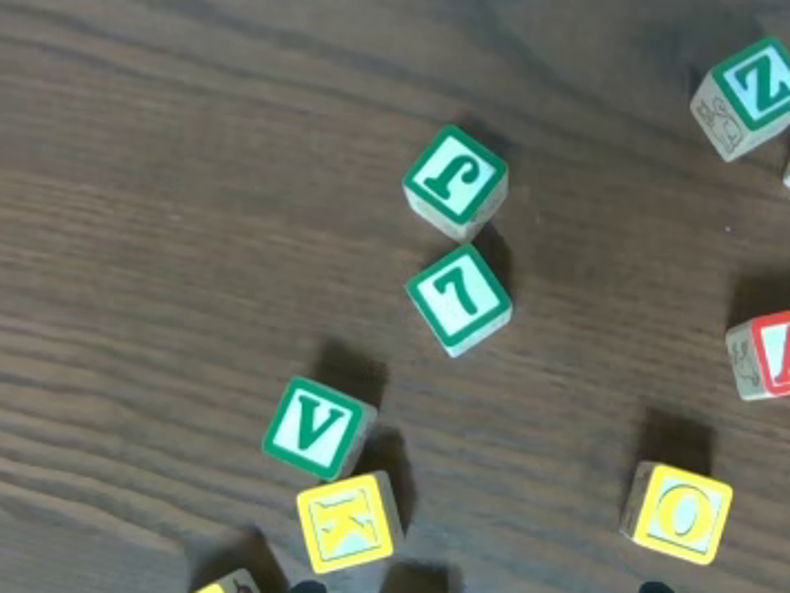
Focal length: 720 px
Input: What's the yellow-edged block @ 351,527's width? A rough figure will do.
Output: 3cm
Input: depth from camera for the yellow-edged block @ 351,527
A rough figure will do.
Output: 26cm
